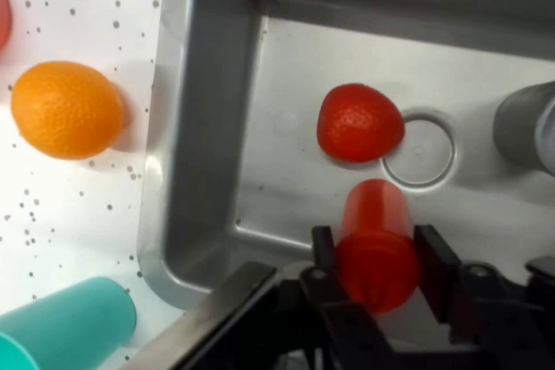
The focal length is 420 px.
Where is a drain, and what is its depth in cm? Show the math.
Pixel: (418, 162)
Edges: (405, 185), (439, 116)
Size in pixels = √((439 - 405)² + (185 - 116)²) = 77 px
Actual size ≈ 4.3 cm
Depth = focal length · actual size / size in pixels = 420 · 4.3 / 77 = 23.5 cm
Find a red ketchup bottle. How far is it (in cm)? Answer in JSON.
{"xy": [374, 250], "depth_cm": 14.9}
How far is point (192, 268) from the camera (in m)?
0.221
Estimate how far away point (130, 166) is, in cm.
20.8
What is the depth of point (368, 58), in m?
0.241
